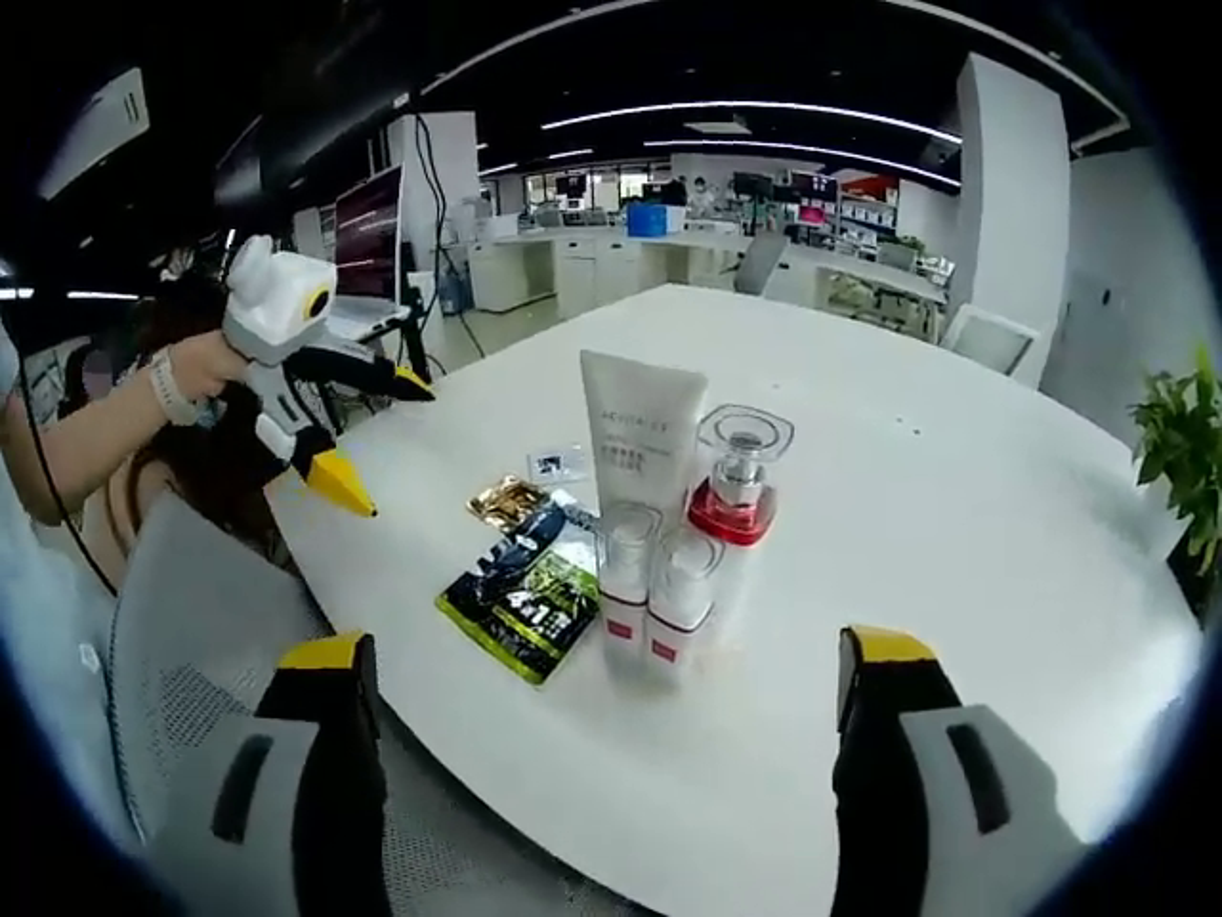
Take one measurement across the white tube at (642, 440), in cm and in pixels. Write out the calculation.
Actual span ≈ 5.0 cm
Edge pixels: (590, 431), (694, 449)
Apparent span = √((694 - 590)² + (449 - 431)²) = 106 px
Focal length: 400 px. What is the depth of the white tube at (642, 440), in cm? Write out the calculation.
Depth = focal length × actual span / apparent span = 400 × 5.0 / 106 = 18.9 cm
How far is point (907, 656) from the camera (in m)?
0.069
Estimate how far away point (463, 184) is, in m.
3.413
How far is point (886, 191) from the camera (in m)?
3.461
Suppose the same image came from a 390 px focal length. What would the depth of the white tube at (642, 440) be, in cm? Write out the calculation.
Depth = focal length × actual span / apparent span = 390 × 5.0 / 106 = 18.4 cm
